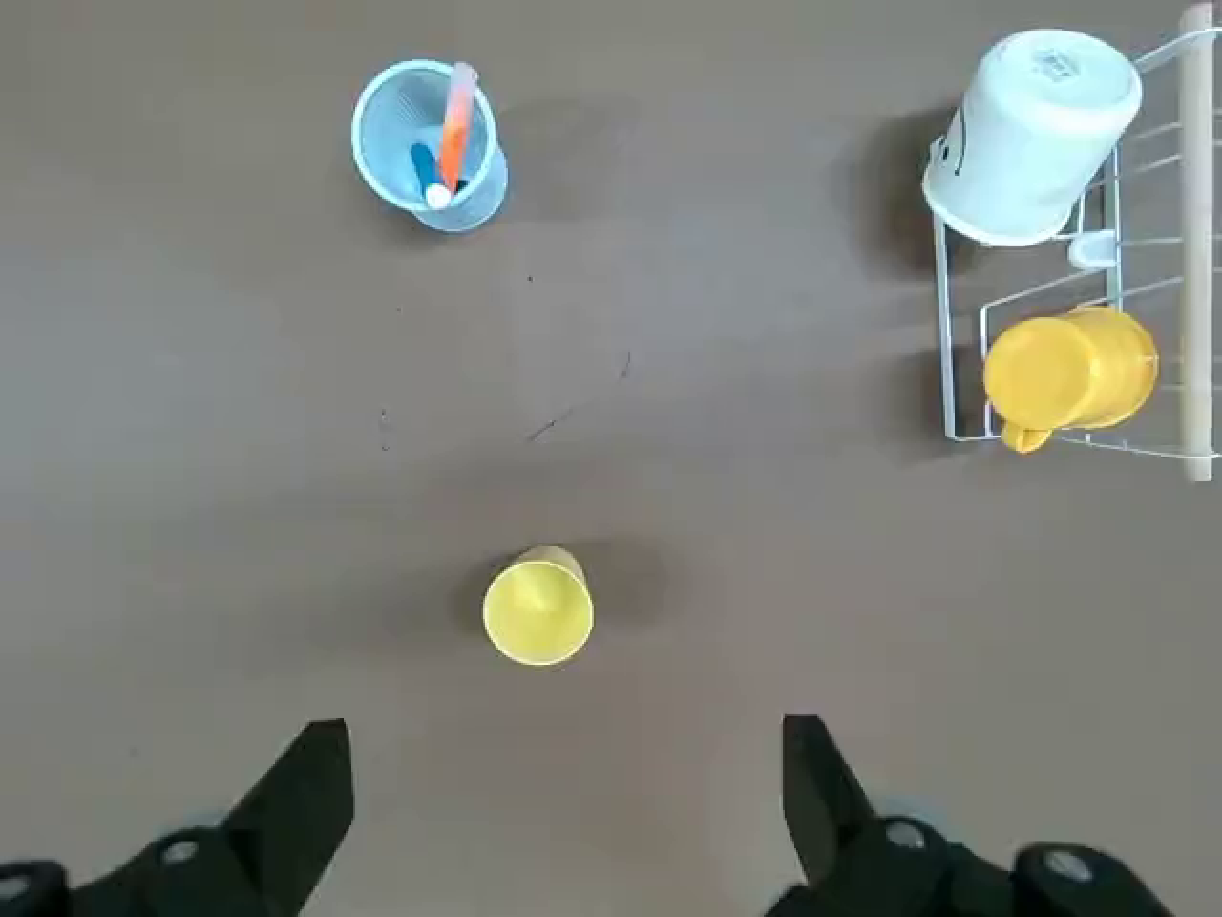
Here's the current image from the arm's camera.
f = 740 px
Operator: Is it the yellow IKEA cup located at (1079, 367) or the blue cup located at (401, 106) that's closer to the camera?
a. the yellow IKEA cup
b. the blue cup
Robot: a
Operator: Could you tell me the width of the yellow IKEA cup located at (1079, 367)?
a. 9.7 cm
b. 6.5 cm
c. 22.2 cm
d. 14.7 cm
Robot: a
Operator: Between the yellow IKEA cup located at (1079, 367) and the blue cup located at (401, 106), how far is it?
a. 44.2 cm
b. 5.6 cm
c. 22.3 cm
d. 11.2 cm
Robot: a
